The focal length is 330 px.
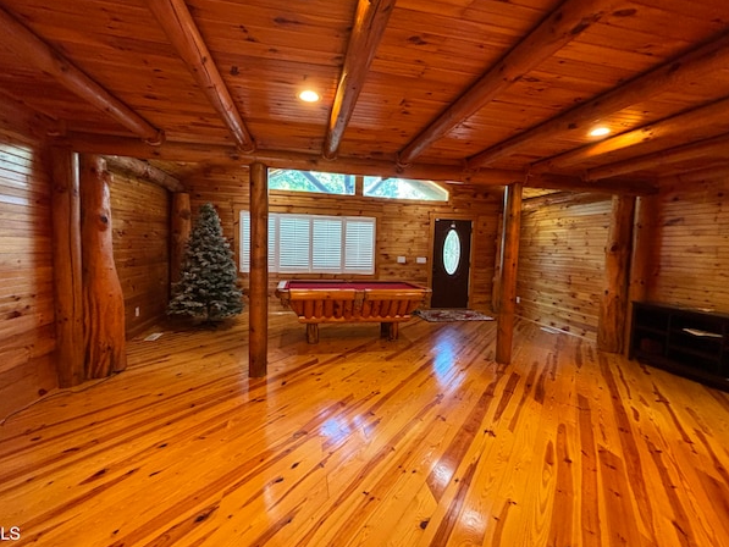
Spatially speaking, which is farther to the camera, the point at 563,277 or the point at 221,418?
the point at 563,277

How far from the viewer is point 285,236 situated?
614 centimetres

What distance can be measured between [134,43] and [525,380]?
4067 millimetres

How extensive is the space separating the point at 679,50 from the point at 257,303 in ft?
11.4

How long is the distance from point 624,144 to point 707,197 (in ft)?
6.48

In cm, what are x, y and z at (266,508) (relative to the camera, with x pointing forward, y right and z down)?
(169, -50, 120)

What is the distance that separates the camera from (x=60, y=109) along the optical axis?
247 centimetres

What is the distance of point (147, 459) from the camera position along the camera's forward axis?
6.71 feet

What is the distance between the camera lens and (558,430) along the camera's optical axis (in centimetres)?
248

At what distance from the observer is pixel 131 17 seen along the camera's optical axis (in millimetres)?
1444

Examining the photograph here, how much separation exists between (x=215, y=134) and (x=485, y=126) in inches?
94.2

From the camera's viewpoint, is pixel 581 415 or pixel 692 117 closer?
pixel 692 117

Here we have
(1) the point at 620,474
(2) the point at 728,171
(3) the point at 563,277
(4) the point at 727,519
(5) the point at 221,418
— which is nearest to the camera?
(4) the point at 727,519

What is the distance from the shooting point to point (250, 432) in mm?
2348

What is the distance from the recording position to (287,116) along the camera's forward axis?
100.0 inches

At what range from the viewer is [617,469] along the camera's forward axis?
6.76 ft

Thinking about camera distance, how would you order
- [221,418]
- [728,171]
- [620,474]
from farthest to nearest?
[728,171] → [221,418] → [620,474]

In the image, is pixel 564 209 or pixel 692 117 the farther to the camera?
pixel 564 209

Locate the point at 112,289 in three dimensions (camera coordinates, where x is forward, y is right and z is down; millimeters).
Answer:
(3189, -2448, 156)

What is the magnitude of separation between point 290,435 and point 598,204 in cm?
537

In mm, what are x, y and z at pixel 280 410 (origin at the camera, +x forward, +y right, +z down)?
(2657, -681, 1105)

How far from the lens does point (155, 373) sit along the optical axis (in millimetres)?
3319

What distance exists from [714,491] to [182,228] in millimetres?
6681
